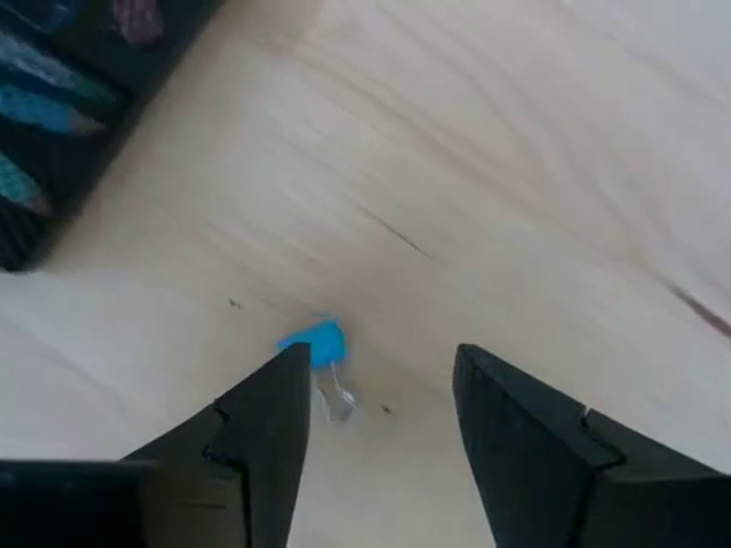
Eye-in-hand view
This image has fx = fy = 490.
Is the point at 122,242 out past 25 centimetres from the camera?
No
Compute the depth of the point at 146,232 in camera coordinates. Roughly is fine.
Approx. 12 centimetres
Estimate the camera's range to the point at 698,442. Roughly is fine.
Approx. 12 centimetres
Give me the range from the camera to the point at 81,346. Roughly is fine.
Approx. 12 centimetres
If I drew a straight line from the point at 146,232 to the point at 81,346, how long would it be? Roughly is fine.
Approx. 3 centimetres
